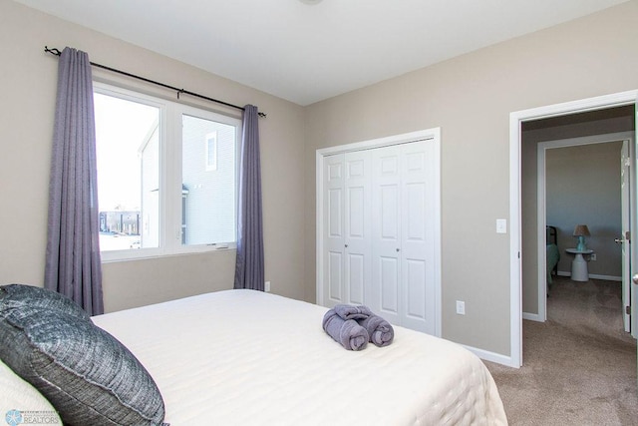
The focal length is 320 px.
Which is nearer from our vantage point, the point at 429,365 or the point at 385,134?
the point at 429,365

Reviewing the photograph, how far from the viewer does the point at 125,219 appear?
8.94ft

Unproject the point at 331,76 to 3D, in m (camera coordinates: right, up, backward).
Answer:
(0.13, 1.41, -3.35)

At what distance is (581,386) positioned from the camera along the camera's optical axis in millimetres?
2328

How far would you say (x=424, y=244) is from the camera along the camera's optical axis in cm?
321

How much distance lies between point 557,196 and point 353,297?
5581 millimetres

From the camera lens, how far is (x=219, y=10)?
2283mm

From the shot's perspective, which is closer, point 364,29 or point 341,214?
point 364,29

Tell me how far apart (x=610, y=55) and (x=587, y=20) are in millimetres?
316

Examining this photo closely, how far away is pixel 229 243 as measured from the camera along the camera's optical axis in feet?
11.3

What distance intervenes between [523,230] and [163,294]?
412 cm

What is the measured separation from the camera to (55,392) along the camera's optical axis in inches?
30.6

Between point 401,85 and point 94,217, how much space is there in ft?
9.83

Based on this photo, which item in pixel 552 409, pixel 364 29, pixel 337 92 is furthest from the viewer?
pixel 337 92

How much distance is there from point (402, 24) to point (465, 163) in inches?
50.7

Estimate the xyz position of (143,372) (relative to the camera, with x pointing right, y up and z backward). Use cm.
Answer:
(-52, -47, -96)

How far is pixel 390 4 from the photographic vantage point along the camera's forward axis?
7.27 ft

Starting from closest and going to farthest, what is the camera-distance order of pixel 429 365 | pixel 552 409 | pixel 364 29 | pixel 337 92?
pixel 429 365 < pixel 552 409 < pixel 364 29 < pixel 337 92

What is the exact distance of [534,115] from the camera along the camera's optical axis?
255cm

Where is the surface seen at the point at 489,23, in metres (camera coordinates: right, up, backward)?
(1.29, 1.42, -2.44)

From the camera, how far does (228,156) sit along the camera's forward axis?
3.49 m

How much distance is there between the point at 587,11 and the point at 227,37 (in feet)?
8.75

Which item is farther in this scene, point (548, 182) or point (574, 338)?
point (548, 182)
